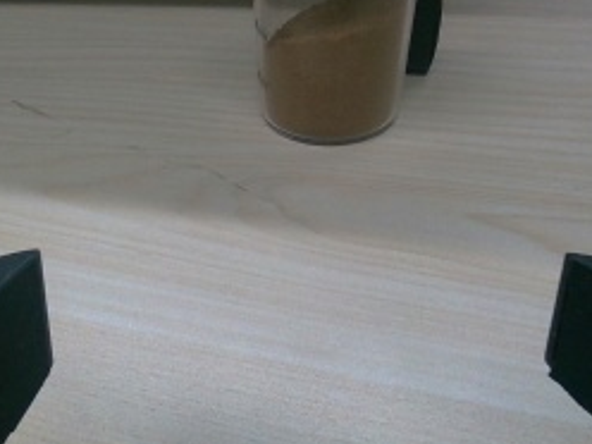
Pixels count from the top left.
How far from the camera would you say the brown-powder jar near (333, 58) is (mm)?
About 253 millimeters.
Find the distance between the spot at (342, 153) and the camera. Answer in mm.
About 273 millimeters.
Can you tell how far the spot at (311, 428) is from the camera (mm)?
About 166 millimeters.
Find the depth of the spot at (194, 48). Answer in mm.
About 361 millimeters.
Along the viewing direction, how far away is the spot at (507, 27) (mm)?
About 376 millimeters.
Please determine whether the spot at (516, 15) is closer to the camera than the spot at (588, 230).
No.
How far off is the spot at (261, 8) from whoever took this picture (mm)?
About 259 millimeters.
